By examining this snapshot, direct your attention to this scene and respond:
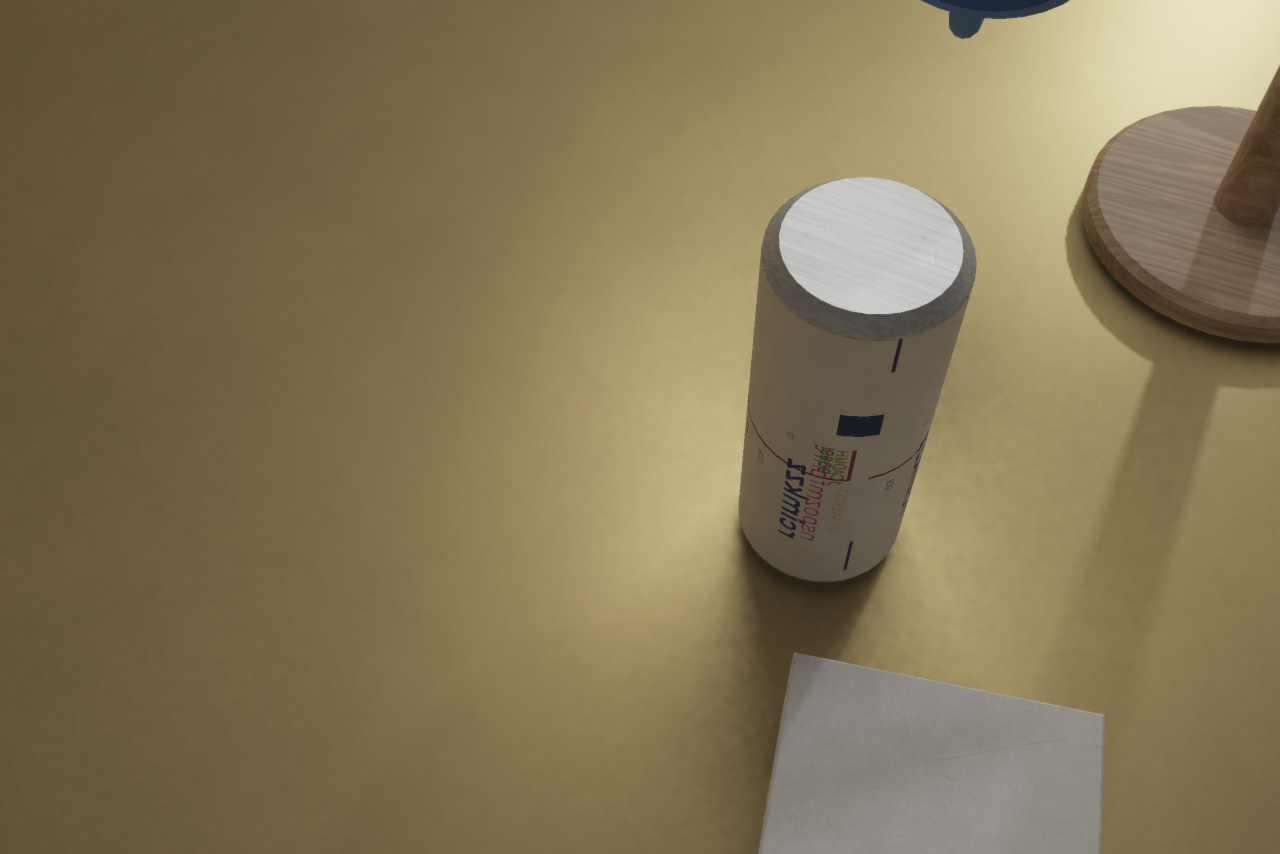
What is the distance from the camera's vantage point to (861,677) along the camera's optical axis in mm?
345

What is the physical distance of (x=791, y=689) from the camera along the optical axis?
13.51 inches

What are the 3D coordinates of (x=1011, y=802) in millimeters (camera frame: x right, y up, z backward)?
(94, -95, -325)

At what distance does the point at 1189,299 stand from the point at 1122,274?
26 millimetres

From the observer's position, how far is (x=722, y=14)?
22.48 inches

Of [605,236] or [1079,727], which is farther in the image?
[605,236]

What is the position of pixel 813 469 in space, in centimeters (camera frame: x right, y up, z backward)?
(4.8, -1.2, -35.5)

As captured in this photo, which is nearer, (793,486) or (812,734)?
(812,734)

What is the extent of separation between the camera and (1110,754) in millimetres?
379

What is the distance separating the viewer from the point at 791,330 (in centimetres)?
31.5

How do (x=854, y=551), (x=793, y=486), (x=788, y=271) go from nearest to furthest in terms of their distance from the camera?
(x=788, y=271) → (x=793, y=486) → (x=854, y=551)

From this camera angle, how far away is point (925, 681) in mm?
344

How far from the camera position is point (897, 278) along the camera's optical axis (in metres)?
0.308

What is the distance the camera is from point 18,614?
0.411m

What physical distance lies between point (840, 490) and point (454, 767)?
0.141m

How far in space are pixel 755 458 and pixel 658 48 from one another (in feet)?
0.834

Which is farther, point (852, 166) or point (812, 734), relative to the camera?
point (852, 166)

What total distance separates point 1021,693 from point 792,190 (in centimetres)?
21.9

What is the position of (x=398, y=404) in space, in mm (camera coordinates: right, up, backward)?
(-86, 8, -455)

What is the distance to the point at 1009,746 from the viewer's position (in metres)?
0.333

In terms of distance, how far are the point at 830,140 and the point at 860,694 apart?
26.4 cm

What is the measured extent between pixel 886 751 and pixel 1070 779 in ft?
0.154

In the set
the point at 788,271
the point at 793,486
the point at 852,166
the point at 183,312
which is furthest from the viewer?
the point at 852,166
